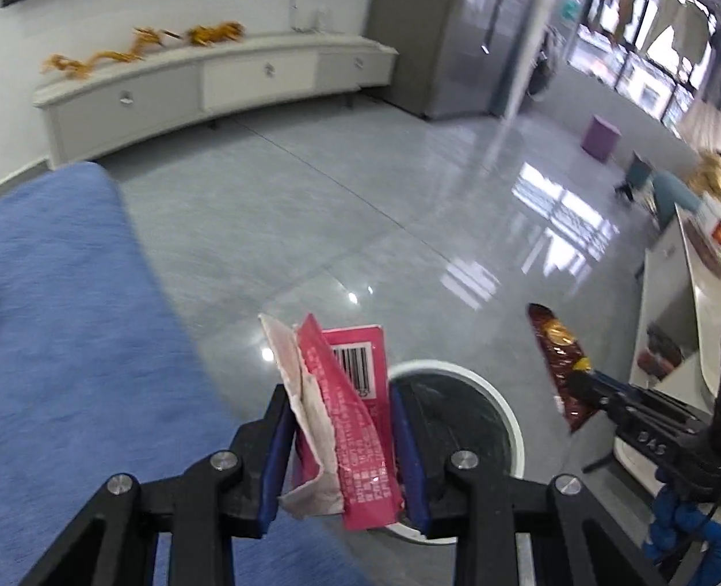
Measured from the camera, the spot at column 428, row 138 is 174.4 centimetres away.
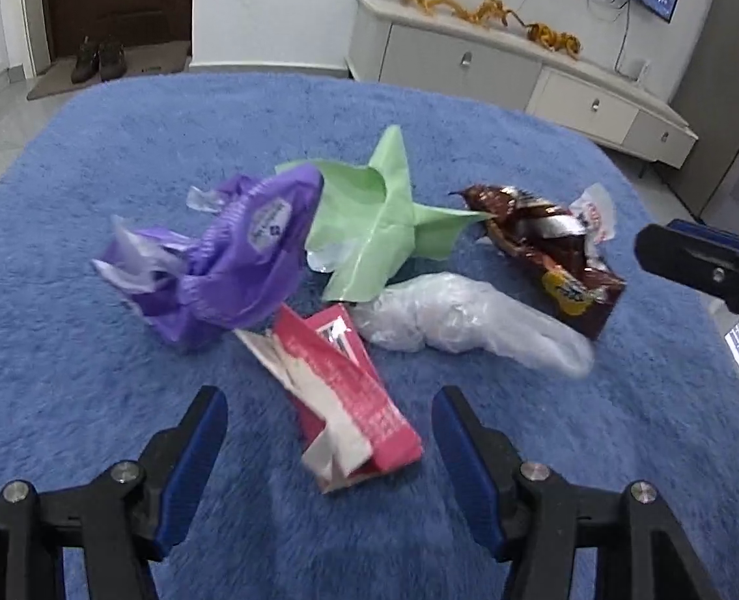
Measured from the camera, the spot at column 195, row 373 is 15.4 centimetres away.
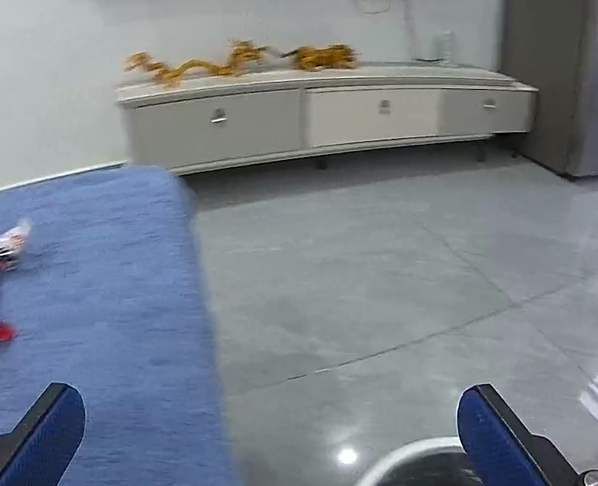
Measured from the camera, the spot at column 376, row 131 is 168.6 centimetres away.
